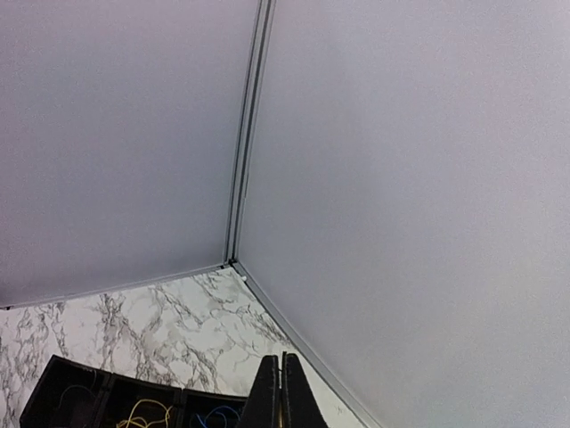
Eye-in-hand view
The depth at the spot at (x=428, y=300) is 39.1 centimetres.
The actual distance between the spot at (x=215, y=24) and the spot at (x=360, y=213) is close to 50.4 centimetres.
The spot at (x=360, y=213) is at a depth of 48.9 centimetres.
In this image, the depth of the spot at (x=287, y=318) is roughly 70.2 centimetres.
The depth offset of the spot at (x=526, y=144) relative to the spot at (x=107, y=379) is -13.2 centimetres.
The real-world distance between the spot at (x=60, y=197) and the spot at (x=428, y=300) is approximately 72.9 centimetres.
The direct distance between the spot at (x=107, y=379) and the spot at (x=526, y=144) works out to 66.1 centimetres.
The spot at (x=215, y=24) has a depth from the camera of 58.3 centimetres.
